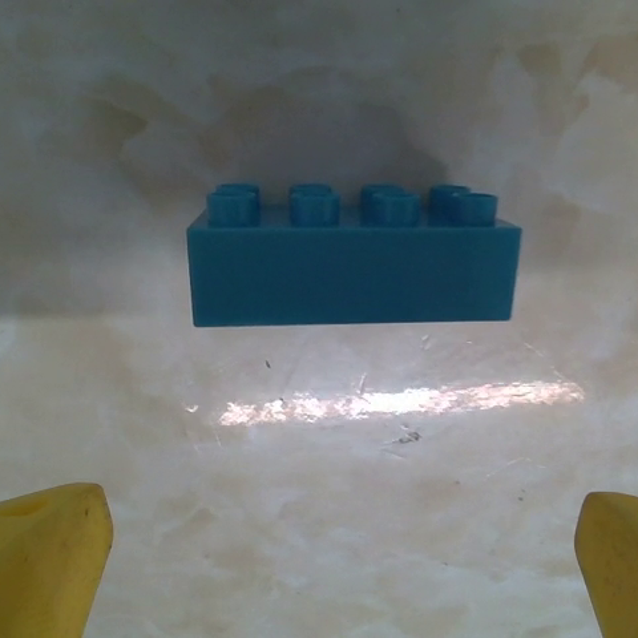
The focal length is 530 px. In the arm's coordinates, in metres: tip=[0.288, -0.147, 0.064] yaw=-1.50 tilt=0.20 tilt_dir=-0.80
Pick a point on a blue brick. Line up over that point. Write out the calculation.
Blue brick: pixel (386, 259)
Spot straight below the gripper: (316, 388)
Gap right in the picture ≈ 0.010 m
Gap up in the picture ≈ 0.042 m
Picture right, in the arm's axes = (cos(yaw), sin(yaw)) = (cos(-1.50), sin(-1.50)) = (0.071, -0.997)
Picture up, in the arm's axes = (-sin(yaw), cos(yaw)) = (0.997, 0.071)
Move = gap right × picture right + gap up × picture up = 0.010 × (0.071, -0.997) + 0.042 × (0.997, 0.071) = (0.043, -0.007) m
New position = tip + move = (0.288, -0.147) + (0.043, -0.007) = (0.331, -0.154) m
Distance to move = √(0.043² + (-0.007)²) = 0.044 m
Lined up before the move (within 0.02 m)? 0.044 ≥ 0.02, so no
